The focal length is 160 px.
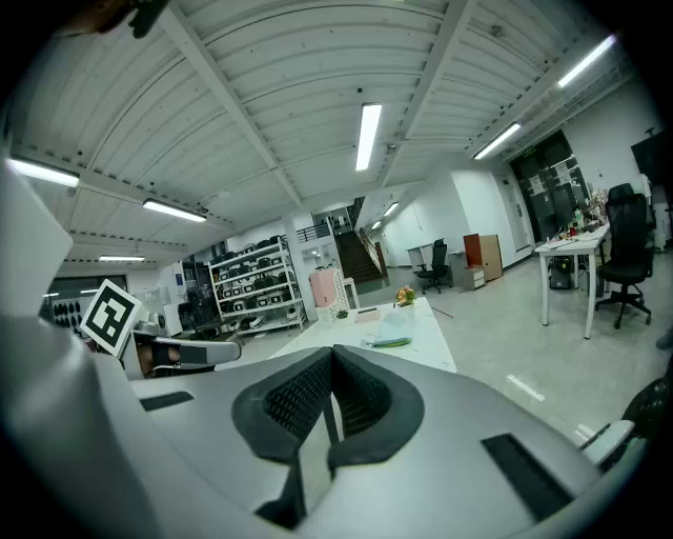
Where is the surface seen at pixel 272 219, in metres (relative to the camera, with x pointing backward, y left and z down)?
(-3.740, 1.522, -1.203)

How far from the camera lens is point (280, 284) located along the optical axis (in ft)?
10.754

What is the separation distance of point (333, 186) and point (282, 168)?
1538 millimetres

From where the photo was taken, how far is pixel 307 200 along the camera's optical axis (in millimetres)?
3702

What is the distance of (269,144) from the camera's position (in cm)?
176.9

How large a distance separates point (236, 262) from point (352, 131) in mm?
3543

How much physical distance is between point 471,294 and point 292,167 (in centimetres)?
383.2

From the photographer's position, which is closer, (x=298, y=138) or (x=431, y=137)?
(x=298, y=138)

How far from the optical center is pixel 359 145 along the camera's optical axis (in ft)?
5.729

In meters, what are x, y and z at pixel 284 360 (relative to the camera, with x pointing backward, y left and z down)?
(-0.084, 0.029, 0.055)

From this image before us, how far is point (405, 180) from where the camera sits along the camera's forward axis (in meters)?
3.681

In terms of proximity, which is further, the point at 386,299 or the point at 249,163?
the point at 386,299

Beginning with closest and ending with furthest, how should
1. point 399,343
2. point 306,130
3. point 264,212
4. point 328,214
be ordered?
point 399,343 → point 306,130 → point 264,212 → point 328,214

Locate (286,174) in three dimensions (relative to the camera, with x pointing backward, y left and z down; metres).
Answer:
(-2.564, 0.851, -1.684)

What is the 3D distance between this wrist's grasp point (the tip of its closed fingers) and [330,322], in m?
0.790

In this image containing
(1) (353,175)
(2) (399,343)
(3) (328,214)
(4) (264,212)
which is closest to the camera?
(2) (399,343)

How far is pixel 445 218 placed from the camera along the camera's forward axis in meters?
3.212

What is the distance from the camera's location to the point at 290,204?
3669 millimetres

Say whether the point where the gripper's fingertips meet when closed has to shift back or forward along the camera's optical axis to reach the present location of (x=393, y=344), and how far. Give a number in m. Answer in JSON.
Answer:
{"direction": "forward", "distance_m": 0.396}

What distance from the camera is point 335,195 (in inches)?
144.72

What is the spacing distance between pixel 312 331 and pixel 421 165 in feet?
13.522

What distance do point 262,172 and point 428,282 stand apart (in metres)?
4.251

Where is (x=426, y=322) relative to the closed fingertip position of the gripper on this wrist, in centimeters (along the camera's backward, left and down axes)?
(-47.7, -39.0, 17.5)

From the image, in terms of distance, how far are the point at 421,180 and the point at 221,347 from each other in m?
4.796

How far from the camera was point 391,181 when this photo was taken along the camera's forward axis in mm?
3652

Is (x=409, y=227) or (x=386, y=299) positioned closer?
(x=386, y=299)

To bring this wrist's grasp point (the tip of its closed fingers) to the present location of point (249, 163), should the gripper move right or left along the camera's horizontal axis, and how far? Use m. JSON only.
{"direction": "left", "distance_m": 1.245}
